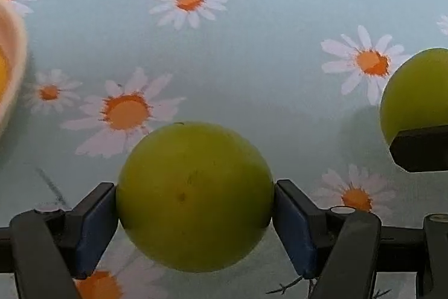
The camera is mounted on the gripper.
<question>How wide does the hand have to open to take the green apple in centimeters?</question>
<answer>approx. 4.8cm</answer>
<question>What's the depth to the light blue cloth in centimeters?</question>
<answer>approx. 28.3cm</answer>
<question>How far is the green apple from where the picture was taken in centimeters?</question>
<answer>approx. 12.3cm</answer>
